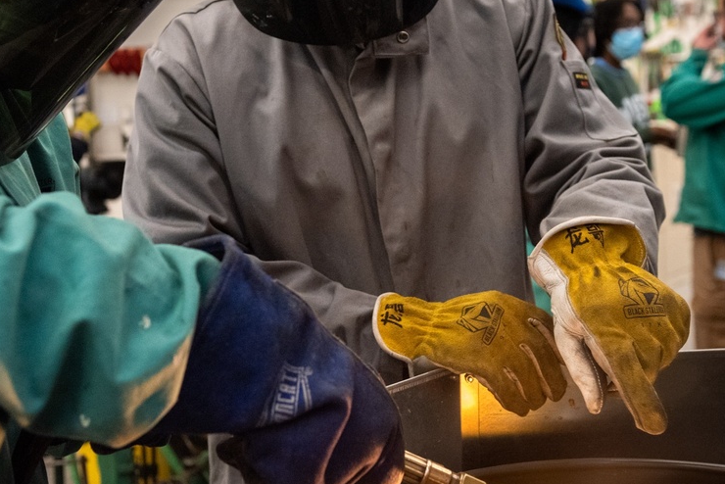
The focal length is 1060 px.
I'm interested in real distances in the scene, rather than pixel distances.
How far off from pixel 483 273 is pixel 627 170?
0.22 m

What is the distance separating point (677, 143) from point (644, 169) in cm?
355

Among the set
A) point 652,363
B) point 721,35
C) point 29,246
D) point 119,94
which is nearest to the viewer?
point 29,246

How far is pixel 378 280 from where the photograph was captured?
136 centimetres

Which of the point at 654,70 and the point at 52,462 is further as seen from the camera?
the point at 654,70

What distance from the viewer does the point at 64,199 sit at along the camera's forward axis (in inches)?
25.5

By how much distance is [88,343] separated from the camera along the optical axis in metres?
0.61

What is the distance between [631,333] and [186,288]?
1.80ft

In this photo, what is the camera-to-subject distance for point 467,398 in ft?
4.17

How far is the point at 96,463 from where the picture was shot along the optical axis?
9.03 ft

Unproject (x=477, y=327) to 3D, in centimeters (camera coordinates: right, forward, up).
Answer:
(12, 114, -9)

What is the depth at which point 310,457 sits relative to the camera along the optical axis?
714 millimetres

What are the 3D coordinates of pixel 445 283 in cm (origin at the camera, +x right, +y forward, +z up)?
(11, 138, -5)

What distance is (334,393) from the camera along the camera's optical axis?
71cm

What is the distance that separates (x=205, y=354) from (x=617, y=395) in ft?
2.48

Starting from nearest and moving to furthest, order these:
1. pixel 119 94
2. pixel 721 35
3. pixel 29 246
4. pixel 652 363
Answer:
1. pixel 29 246
2. pixel 652 363
3. pixel 721 35
4. pixel 119 94

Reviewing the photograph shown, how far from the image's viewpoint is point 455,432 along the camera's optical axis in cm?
126

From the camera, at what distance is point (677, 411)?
133 cm

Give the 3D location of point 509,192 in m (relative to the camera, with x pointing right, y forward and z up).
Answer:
(0.19, 1.37, 0.06)

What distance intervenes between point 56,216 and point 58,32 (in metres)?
0.25

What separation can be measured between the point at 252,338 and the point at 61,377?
13cm

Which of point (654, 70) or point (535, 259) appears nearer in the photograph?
point (535, 259)
